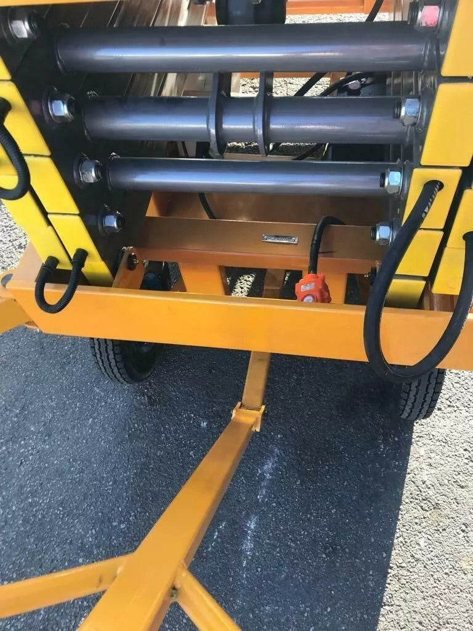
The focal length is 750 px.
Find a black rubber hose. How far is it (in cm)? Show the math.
Position in the image: (69, 289)
Endpoints: (41, 309), (80, 249)
Apparent size = sqrt((80 - 41)^2 + (309 - 249)^2) = 72 px
Real size: about 13.9 cm
Depth = focal length * real size / apparent size = 750 * 13.9 / 72 = 144.8 cm
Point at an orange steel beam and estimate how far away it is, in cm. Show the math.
Position in the image: (252, 245)
Endpoints: (137, 240), (383, 251)
Apparent size = sqrt((383 - 137)^2 + (251 - 240)^2) = 246 px
Real size: about 55.4 cm
Depth = focal length * real size / apparent size = 750 * 55.4 / 246 = 168.9 cm
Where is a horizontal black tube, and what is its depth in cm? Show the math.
Position in the image: (248, 47)
Endpoints: (56, 50), (431, 47)
Apparent size = sqrt((431 - 56)^2 + (50 - 47)^2) = 375 px
Real size: about 61.7 cm
Depth = focal length * real size / apparent size = 750 * 61.7 / 375 = 123.4 cm
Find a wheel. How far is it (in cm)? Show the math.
Position in the image: (132, 352)
Endpoints: (115, 382), (164, 264)
Apparent size = sqrt((164 - 115)^2 + (382 - 264)^2) = 128 px
Real size: about 33.6 cm
Depth = focal length * real size / apparent size = 750 * 33.6 / 128 = 196.9 cm
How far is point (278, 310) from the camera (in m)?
1.440
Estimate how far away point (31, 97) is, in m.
1.219
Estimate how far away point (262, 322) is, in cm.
148.1
